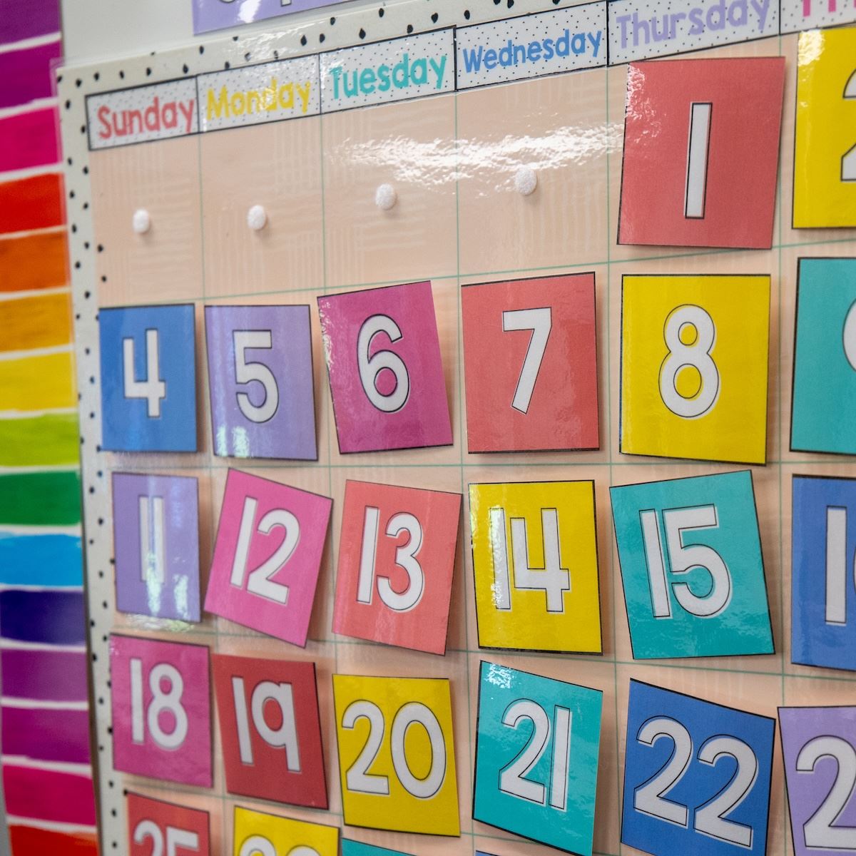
I'm wondering whether the number card at (702, 153) is less wide than 5 cm. Write 1 for yes and 0 for no.
0
Quick check: the yellow number card 8 at (696, 367) wider than 20 cm? Write 1 for yes and 0 for no.
0
What's the z-distance of the yellow number card 8 at (696, 367) from the camera? Give it in centimetres. Round it.
~53 cm
What's the distance from my viewpoint to the number card at (702, 153)? Give it in centimetres. Round it.
~52 cm
